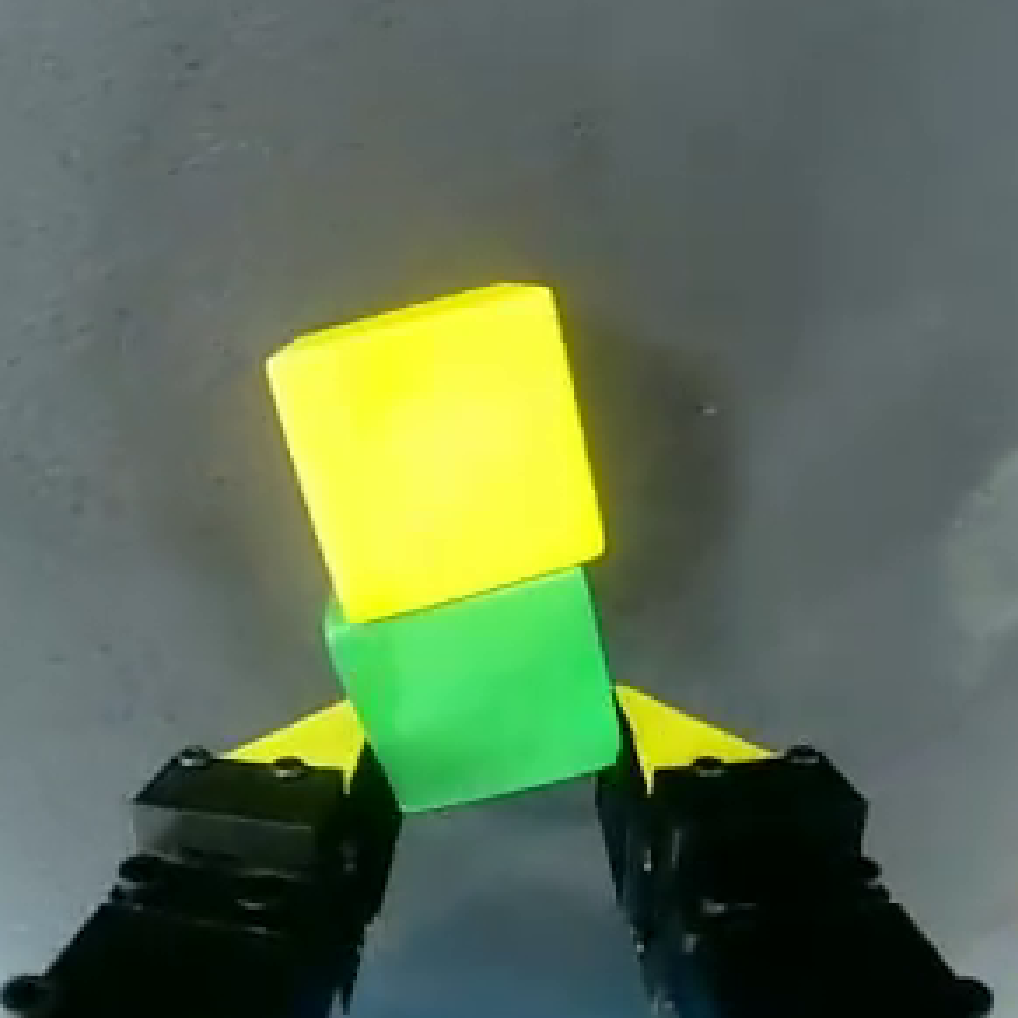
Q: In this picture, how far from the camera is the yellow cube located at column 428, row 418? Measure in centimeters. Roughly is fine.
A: 7
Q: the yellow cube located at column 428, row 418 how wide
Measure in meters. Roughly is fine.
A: 0.03
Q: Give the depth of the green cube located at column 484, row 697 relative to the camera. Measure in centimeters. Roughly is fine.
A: 8
